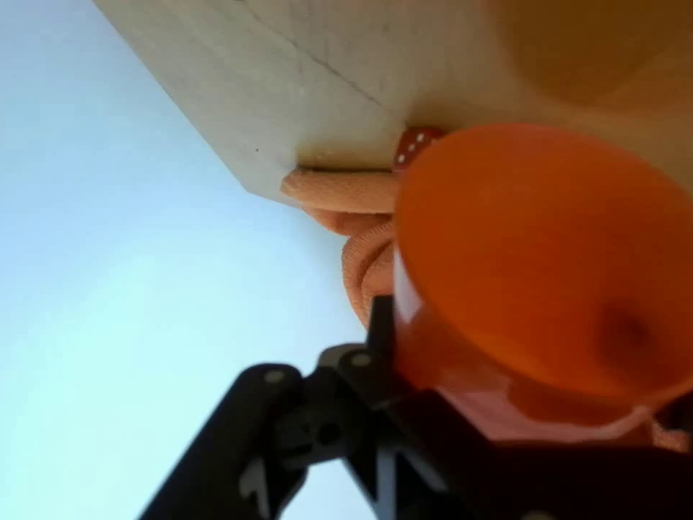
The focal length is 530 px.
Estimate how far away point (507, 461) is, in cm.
7.9
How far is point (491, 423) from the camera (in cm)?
11.9
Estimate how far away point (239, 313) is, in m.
0.492
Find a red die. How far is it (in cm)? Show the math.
Position in the image: (418, 136)
Endpoints: (393, 161), (430, 127)
Span in the image = sqrt((430 - 393)**2 + (161 - 127)**2) = 50 px
True span ~ 1.8 cm
Distance = focal length * true span / span in the image = 530 * 1.8 / 50 = 19.1 cm
